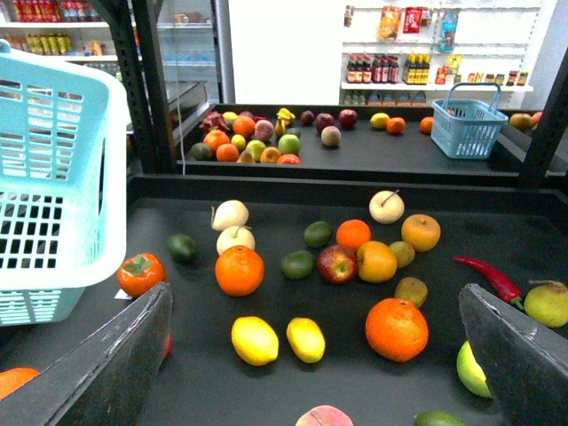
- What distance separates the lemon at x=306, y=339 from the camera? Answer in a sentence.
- The range from the camera to the lemon at x=306, y=339 is 57.6 centimetres.
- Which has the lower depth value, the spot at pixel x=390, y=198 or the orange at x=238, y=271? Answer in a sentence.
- Of the spot at pixel x=390, y=198 and the orange at x=238, y=271, nearest the camera position is the orange at x=238, y=271.
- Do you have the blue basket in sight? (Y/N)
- Y
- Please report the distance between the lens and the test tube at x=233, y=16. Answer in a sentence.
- I can't see the test tube here.
